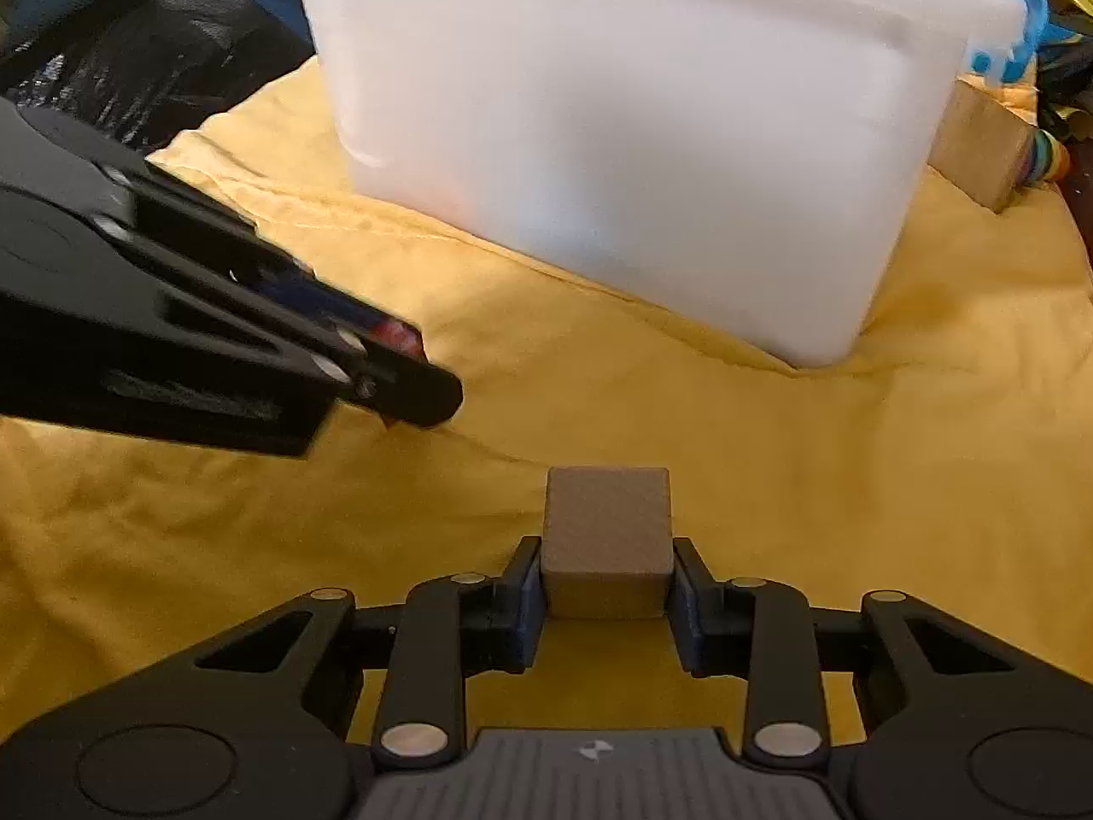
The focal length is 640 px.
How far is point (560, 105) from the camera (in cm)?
17.9
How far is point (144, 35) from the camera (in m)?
0.602
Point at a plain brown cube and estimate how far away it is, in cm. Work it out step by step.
Location: (607, 541)
Opposite edges: (606, 467), (606, 620)
Size in pixels = 620 - 467 = 153 px
Real size ≈ 3.2 cm
Distance = focal length × real size / size in pixels = 640 × 3.2 / 153 = 13.4 cm
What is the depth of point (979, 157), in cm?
29.0
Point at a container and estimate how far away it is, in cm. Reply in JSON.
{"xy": [640, 114], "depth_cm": 16.8}
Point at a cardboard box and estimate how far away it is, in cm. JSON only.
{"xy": [985, 152], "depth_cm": 28.7}
